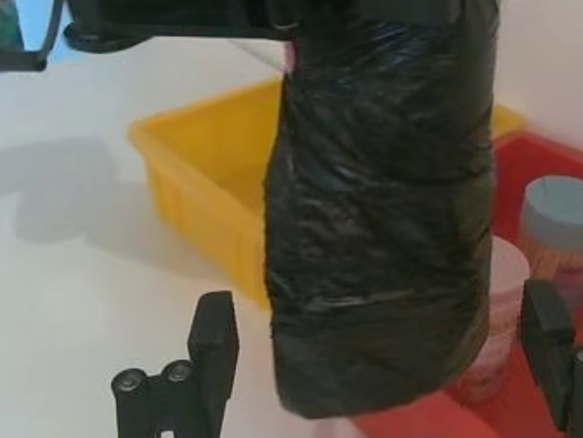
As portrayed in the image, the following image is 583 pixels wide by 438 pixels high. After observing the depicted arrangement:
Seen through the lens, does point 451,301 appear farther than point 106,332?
No

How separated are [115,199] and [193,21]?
0.400 m

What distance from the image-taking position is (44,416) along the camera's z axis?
0.378m

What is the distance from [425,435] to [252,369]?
0.119m

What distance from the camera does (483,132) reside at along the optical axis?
147 millimetres

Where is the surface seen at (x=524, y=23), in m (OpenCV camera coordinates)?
(0.167, -0.140, 0.466)

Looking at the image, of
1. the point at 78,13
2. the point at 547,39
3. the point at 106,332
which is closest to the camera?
the point at 78,13

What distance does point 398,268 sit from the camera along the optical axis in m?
0.156

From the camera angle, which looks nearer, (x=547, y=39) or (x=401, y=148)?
(x=401, y=148)

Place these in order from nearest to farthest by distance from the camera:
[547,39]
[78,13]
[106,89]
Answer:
[78,13], [547,39], [106,89]

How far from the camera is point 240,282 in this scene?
43.9cm

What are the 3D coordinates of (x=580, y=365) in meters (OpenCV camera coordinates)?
(0.062, 0.032, 0.144)

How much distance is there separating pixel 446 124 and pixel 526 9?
36.8 centimetres

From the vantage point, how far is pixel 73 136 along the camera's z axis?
0.592 metres

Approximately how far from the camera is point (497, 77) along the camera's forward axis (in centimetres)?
50.2

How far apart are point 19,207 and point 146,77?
227 mm

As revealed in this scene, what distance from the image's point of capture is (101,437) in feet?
1.201

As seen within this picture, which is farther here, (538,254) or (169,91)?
(169,91)

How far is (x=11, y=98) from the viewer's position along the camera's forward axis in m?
0.646

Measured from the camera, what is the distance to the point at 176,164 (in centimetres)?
44.0

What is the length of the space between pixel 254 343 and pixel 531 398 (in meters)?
0.158

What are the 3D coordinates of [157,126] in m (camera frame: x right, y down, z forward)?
(-0.093, -0.066, 0.484)

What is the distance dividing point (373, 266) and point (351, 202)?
16 mm
